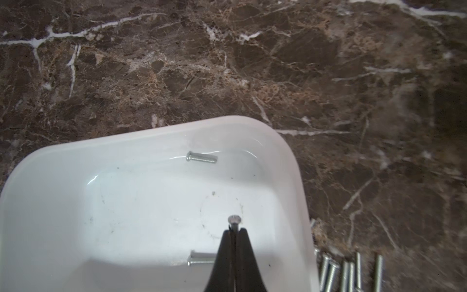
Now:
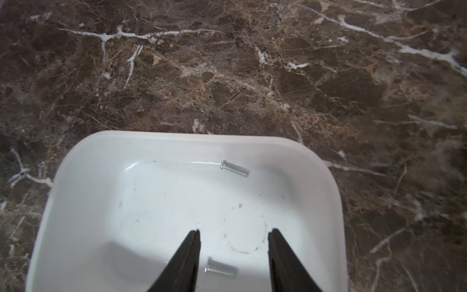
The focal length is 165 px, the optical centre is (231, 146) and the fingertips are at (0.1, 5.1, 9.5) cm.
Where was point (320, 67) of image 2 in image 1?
[273, 33]
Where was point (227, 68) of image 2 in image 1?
[177, 52]
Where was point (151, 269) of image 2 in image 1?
[136, 275]
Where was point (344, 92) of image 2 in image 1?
[300, 55]
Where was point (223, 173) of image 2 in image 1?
[191, 164]
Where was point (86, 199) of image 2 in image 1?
[46, 224]
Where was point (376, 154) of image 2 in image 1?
[338, 113]
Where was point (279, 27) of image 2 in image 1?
out of view
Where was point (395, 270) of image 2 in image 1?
[367, 220]
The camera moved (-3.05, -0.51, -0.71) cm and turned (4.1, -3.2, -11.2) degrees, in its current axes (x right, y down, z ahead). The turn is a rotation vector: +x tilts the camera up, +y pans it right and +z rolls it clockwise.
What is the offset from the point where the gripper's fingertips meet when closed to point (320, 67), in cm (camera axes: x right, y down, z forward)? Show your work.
In image 1: (273, 33)
Lens distortion: small, but non-square pixels can throw off triangulation
Depth ≈ 21.4 cm
Right of the camera ≈ 11.6 cm
Down from the camera ≈ -9.6 cm
Offset = (right, down, depth) - fingertips = (11.6, -9.6, 21.4) - (0.1, 5.1, 9.5) = (11.5, -14.7, 11.9) cm
Between the fingers? no
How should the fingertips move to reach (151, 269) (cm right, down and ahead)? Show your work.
In image 1: (136, 275)
Lens distortion: small
Without the rotation = (136, 275) rotated by (-4.1, 3.2, 11.2) degrees = (118, 269)
Shift in x = 118 - 151 = -33 px
Pixels from centre = 118 - 231 = -113 px
Depth = (focal length × move right - pixels from centre × move ahead) / shift = (165 × (-3.05) - (-113) × (-0.71)) / (-33) = (-503.25 - 80.23) / (-33) = -583.48 / (-33) = 17.7 cm
Right of the camera ≈ -8.6 cm
Down from the camera ≈ 12.3 cm
Offset = (right, down, depth) - fingertips = (-8.6, 12.3, 17.7) - (0.1, 5.1, 9.5) = (-8.7, 7.2, 8.2) cm
Between the fingers? no
